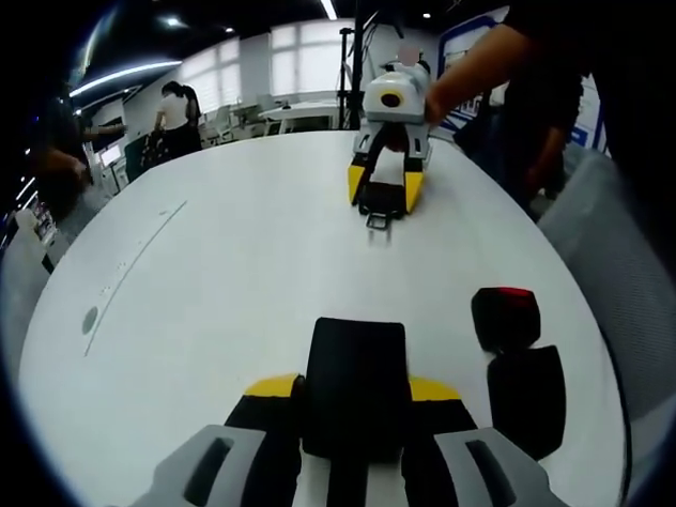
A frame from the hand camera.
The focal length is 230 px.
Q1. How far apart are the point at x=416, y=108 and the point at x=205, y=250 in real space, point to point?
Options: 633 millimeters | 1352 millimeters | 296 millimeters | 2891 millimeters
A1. 296 millimeters

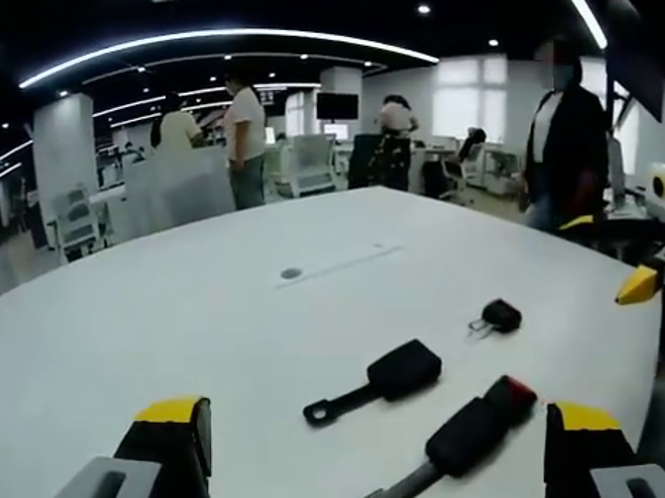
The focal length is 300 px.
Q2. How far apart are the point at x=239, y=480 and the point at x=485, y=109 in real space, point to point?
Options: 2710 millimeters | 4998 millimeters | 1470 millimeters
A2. 4998 millimeters

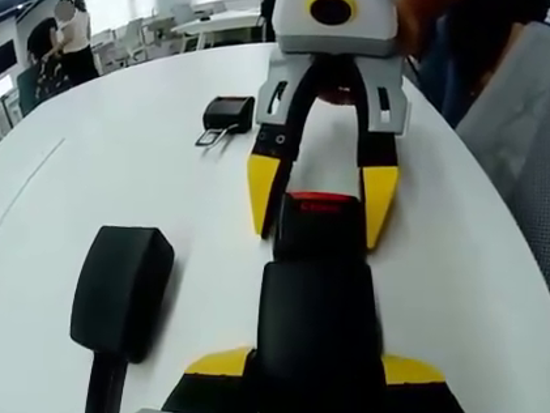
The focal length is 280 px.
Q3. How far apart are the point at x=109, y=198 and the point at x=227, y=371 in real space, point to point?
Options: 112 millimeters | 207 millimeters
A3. 207 millimeters

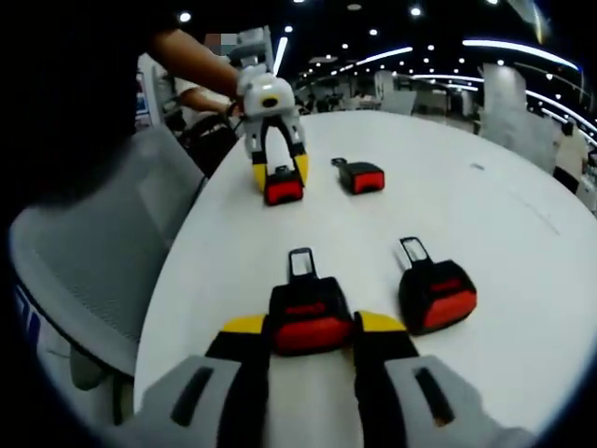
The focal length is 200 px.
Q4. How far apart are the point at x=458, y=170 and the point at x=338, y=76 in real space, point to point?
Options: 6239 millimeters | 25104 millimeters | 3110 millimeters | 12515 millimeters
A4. 6239 millimeters

